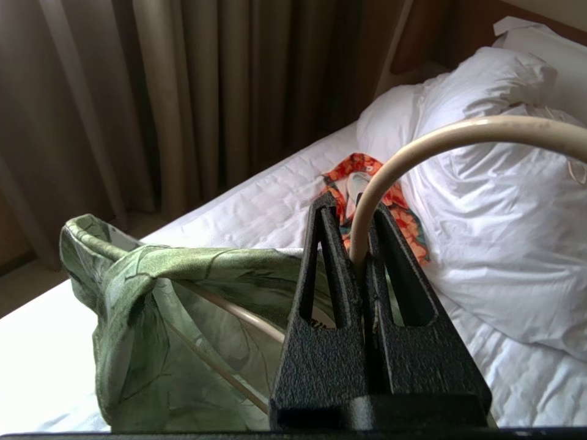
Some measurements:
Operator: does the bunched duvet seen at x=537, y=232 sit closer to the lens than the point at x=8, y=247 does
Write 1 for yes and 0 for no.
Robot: 1
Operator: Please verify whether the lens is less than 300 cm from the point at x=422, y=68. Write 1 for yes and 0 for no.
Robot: 1
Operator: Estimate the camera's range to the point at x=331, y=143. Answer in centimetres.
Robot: 139.6 cm
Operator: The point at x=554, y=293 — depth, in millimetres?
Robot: 834 mm
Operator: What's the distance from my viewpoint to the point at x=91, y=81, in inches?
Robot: 62.9 in
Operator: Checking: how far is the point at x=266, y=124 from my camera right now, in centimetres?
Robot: 205.0 cm
